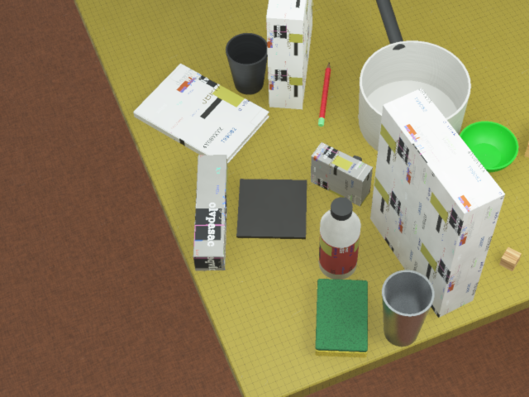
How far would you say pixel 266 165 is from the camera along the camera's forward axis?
1644 millimetres

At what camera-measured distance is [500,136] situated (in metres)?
1.644

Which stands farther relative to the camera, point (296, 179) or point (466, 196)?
point (296, 179)

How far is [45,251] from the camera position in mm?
2406

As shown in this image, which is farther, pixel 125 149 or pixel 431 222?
pixel 125 149

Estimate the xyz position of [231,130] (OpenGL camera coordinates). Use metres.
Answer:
(-0.052, 0.109, -1.668)

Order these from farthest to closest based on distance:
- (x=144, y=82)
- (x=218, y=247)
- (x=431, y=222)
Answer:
(x=144, y=82) > (x=218, y=247) > (x=431, y=222)

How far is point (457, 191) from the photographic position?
4.186 ft

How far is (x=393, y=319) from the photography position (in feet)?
4.573

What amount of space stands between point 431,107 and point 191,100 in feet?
1.607

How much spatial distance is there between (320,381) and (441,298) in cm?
20.3

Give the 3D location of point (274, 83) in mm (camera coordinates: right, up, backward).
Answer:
(15, 182, -1657)

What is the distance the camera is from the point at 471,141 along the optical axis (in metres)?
1.649

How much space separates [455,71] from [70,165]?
1.185 metres

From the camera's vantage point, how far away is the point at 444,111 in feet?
5.544

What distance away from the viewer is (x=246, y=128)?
5.476 ft

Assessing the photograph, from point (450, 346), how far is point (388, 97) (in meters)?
0.753
